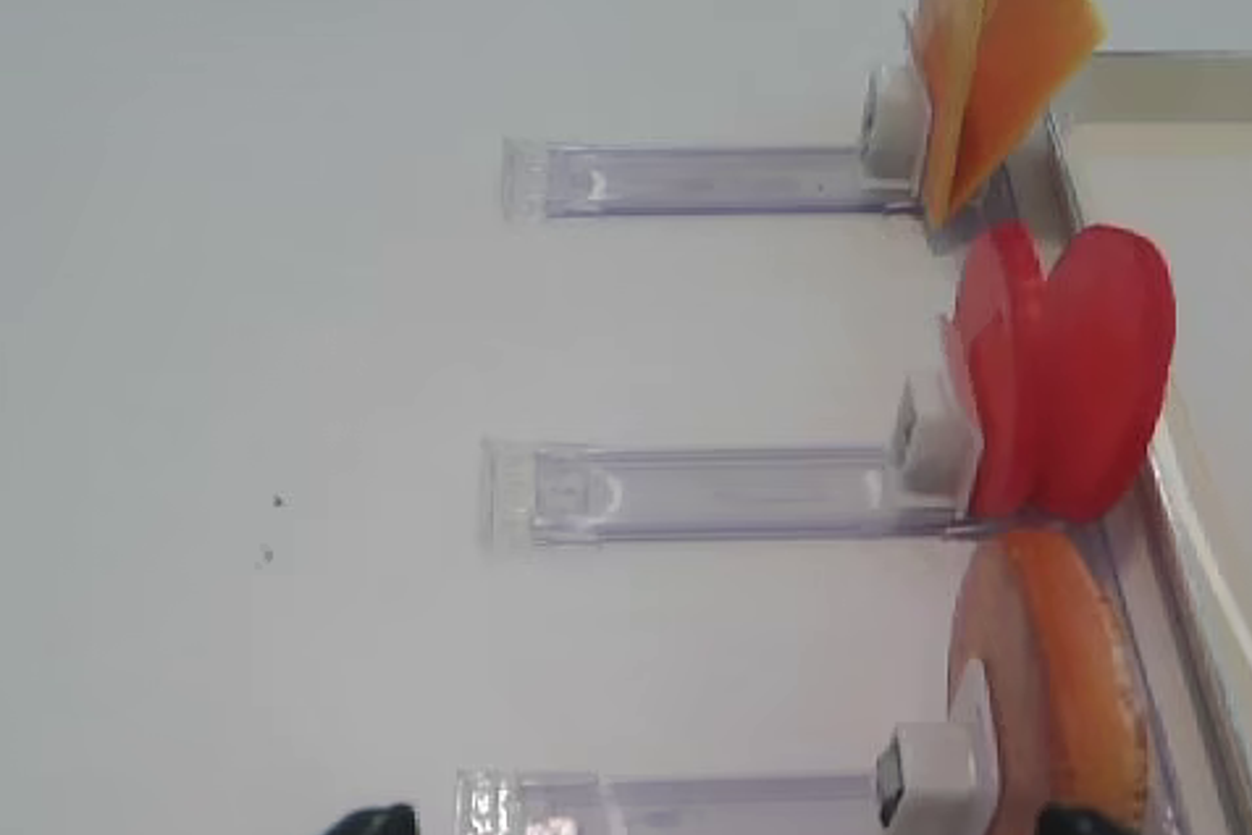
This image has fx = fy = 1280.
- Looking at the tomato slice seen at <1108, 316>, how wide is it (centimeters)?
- Around 3.1 centimeters
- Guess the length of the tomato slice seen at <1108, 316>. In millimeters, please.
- Around 77 millimeters
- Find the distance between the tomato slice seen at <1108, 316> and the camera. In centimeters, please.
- Around 33.6 centimeters
